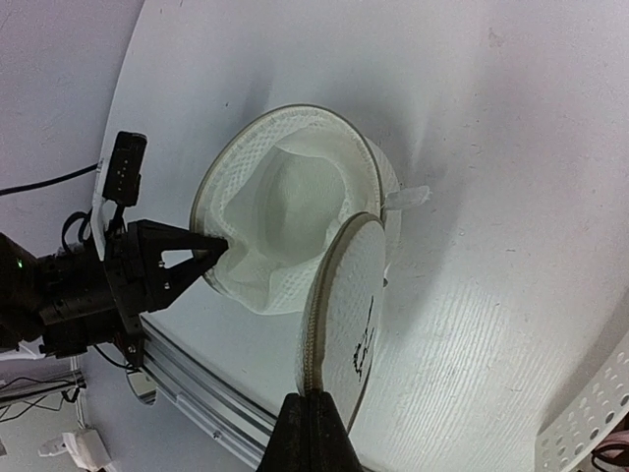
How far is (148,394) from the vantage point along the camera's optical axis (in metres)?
0.476

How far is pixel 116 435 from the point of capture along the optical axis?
0.574 meters

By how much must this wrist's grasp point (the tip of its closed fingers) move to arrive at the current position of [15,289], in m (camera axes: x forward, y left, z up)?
(0.062, 0.186, 0.018)

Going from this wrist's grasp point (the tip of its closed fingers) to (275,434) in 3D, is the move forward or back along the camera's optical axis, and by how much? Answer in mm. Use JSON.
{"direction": "back", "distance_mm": 23}

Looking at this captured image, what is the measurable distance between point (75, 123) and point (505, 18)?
26.40 inches

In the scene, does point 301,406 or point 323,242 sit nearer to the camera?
point 301,406

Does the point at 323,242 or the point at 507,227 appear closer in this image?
the point at 507,227

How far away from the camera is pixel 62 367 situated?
0.606 metres

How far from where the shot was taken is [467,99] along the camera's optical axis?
242 millimetres

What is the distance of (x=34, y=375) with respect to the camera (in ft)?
1.771

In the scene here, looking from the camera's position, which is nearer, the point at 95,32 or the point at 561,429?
the point at 561,429

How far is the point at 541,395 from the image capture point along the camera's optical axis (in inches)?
8.34

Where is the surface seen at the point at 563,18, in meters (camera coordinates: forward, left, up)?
(0.187, -0.218, 0.187)

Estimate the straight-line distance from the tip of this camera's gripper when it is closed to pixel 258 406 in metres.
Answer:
0.313

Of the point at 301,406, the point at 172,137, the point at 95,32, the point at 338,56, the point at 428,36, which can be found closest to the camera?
the point at 301,406

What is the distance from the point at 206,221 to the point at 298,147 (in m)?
0.099

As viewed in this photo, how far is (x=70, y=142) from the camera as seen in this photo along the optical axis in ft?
1.661

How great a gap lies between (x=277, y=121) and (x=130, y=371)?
1.618 ft

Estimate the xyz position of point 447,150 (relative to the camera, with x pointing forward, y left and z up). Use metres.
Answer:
(0.253, -0.114, 0.070)

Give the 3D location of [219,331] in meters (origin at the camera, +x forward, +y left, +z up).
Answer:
(0.390, 0.107, -0.115)

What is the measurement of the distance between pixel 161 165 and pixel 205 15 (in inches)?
9.15

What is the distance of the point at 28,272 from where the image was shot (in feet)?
0.551

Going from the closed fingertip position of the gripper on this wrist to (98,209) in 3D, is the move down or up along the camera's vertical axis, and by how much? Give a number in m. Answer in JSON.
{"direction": "up", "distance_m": 0.071}

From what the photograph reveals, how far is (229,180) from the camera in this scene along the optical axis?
0.896 ft

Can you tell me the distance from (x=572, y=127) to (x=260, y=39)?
337 mm

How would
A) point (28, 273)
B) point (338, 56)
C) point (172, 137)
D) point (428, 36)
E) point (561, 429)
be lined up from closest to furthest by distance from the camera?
1. point (28, 273)
2. point (561, 429)
3. point (428, 36)
4. point (338, 56)
5. point (172, 137)

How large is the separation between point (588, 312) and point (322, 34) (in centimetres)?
35.4
